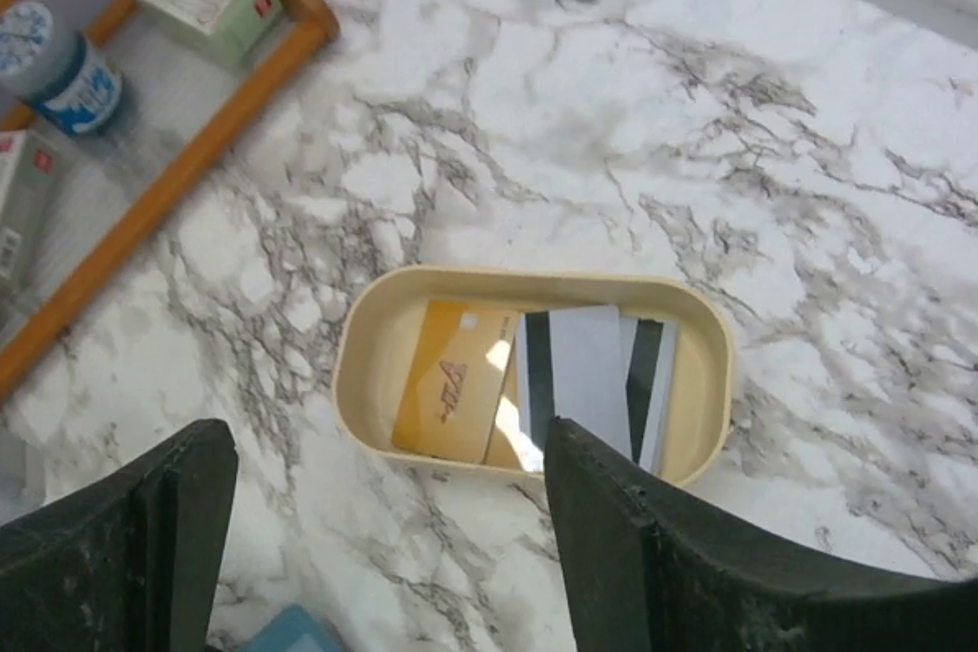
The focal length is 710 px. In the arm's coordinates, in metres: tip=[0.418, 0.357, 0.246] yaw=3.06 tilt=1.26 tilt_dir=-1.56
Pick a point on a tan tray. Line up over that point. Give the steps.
Tan tray: pixel (374, 344)
Going straight down, the gripper lands at: (536, 544)
Gap right in the image ≈ -0.079 m
Gap up in the image ≈ 0.109 m
Image right, in the arm's axes = (cos(yaw), sin(yaw)) = (cos(3.06), sin(3.06)) = (-0.997, 0.082)
Image up, in the arm's axes = (-sin(yaw), cos(yaw)) = (-0.082, -0.997)
Move = gap right × image right + gap up × image up = -0.079 × (-0.997, 0.082) + 0.109 × (-0.082, -0.997) = (0.070, -0.115) m
New position = tip + move = (0.418, 0.357) + (0.070, -0.115) = (0.488, 0.242) m
Length of the move = √(0.070² + (-0.115)²) = 0.135 m
Already lined up (within 0.02 m)? 0.135 ≥ 0.02, so no
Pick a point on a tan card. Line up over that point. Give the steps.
Tan card: pixel (443, 426)
Going straight down, the gripper lands at: (536, 544)
Gap right in the image ≈ -0.043 m
Gap up in the image ≈ 0.061 m
Image right, in the arm's axes = (cos(yaw), sin(yaw)) = (cos(3.06), sin(3.06)) = (-0.997, 0.082)
Image up, in the arm's axes = (-sin(yaw), cos(yaw)) = (-0.082, -0.997)
Move = gap right × image right + gap up × image up = -0.043 × (-0.997, 0.082) + 0.061 × (-0.082, -0.997) = (0.038, -0.064) m
New position = tip + move = (0.418, 0.357) + (0.038, -0.064) = (0.456, 0.293) m
Length of the move = √(0.038² + (-0.064)²) = 0.074 m
Already lined up (within 0.02 m)? 0.074 ≥ 0.02, so no
